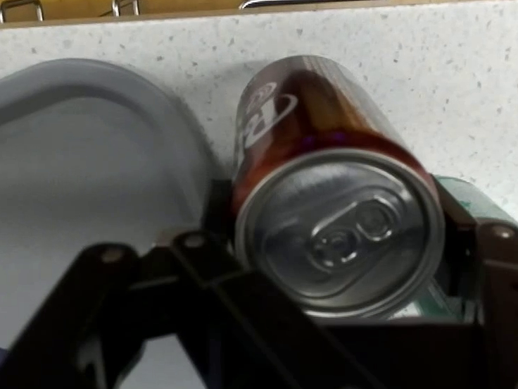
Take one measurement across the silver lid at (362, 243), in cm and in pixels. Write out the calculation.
True span: about 5.3 cm
Edges: (272, 171), (421, 290)
Span in the image = sqrt((421 - 272)^2 + (290 - 171)^2) = 191 px
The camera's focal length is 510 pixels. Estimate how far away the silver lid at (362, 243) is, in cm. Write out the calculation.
Depth = focal length * true span / span in the image = 510 * 5.3 / 191 = 14.2 cm
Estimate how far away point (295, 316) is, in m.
0.09
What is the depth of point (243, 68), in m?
0.24
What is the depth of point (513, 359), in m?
0.07
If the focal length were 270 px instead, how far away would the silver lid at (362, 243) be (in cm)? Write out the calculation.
Depth = focal length * true span / span in the image = 270 * 5.3 / 191 = 7.5 cm
